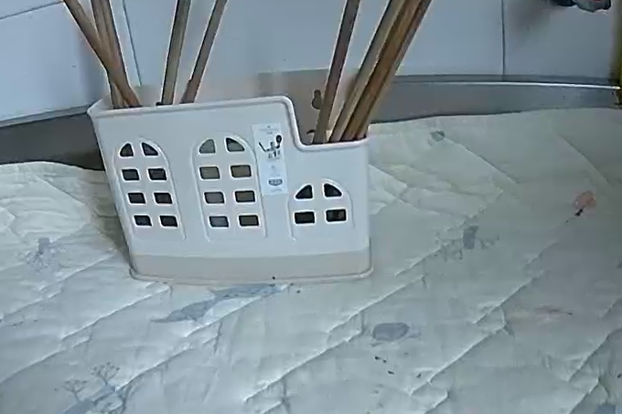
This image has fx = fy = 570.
how far is the dark-tipped wooden chopstick at pixel (198, 68) from the white holder at pixel (219, 192) in real life
Measure in inches. Tell me briefly. About 3.9 inches apart.
Determine the physical width of the white holder. Measure in inches. Tell me briefly. It's about 7.4 inches across.
Estimate depth: the dark-tipped wooden chopstick at pixel (198, 68). Measure in inches. Tell me briefly. It's about 15.7 inches away.
Guess how far the white holder is from the lens. Measure in inches. Tell me briefly. Around 15.4 inches.
